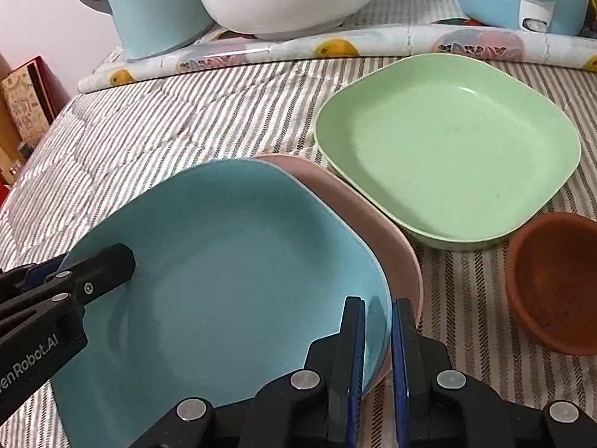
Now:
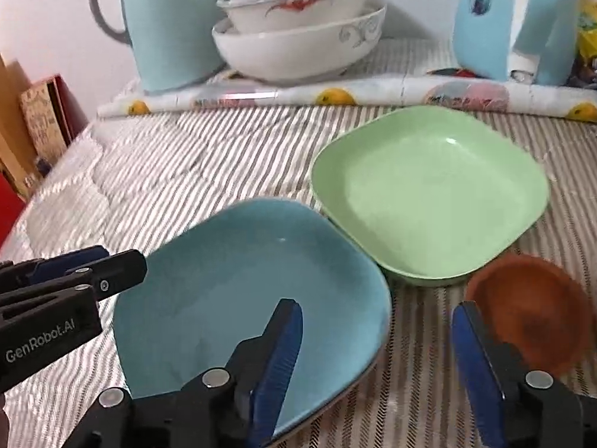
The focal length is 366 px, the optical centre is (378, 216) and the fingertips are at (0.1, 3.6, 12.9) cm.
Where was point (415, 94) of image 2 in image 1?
[423, 43]
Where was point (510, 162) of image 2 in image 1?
[536, 112]
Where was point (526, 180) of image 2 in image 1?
[554, 132]
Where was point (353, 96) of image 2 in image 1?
[355, 47]
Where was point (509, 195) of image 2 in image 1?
[537, 149]
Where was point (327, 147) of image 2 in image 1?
[330, 101]
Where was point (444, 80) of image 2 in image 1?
[453, 28]
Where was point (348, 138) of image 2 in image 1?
[353, 90]
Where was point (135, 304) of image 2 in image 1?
[122, 291]
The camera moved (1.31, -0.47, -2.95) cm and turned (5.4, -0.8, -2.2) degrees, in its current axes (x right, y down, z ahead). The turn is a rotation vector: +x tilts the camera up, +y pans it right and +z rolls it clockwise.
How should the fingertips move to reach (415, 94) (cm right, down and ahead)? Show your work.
Match in image 1: (423, 43)
Lens distortion: too large to triangulate
Depth by eye ~ 32.7 cm
Right of the camera ~ 3.5 cm
Down from the camera ~ -11.4 cm
Offset = (right, down, depth) - fingertips = (3.5, -11.4, 32.7) - (0.1, 3.6, 12.9) = (3.4, -15.0, 19.8) cm
Between the fingers? no
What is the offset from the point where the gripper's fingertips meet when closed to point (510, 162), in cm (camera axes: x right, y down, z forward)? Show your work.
Match in image 1: (536, 112)
Lens distortion: too large to triangulate
Depth by eye ~ 25.7 cm
Right of the camera ~ 9.8 cm
Down from the camera ~ -4.0 cm
Offset = (right, down, depth) - fingertips = (9.8, -4.0, 25.7) - (0.1, 3.6, 12.9) = (9.7, -7.6, 12.8) cm
Between the fingers? no
